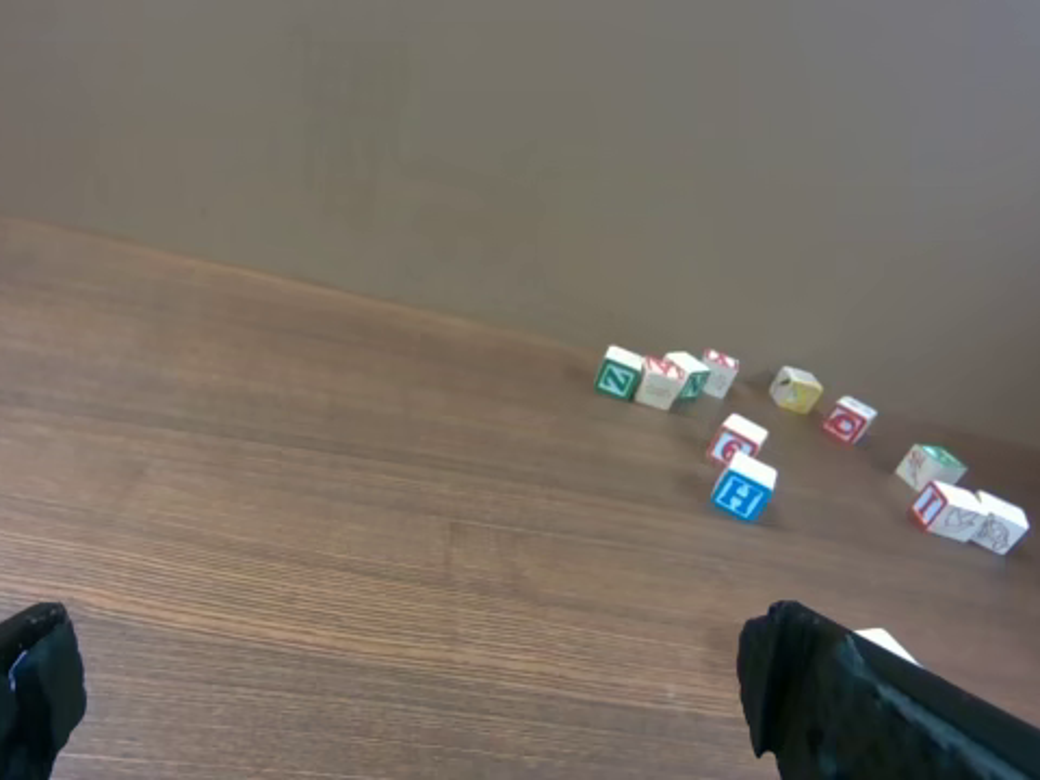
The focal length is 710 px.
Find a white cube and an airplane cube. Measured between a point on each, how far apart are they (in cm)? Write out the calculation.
White cube: pixel (1006, 518), depth ~ 50.3 cm
Airplane cube: pixel (746, 486), depth ~ 45.8 cm
Gap in the image plane ~ 21.3 cm
Depth gap = 50.3 - 45.8 = 4.5 cm
Total distance = sqrt(gap in the image plane**2 + depth gap**2) = sqrt(21.3**2 + 4.5**2) = 21.8 cm
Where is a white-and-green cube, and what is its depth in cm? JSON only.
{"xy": [620, 371], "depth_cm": 56.7}
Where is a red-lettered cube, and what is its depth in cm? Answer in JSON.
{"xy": [850, 419], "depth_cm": 60.7}
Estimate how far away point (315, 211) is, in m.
0.58
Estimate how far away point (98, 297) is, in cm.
49.2
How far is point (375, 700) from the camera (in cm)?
27.8
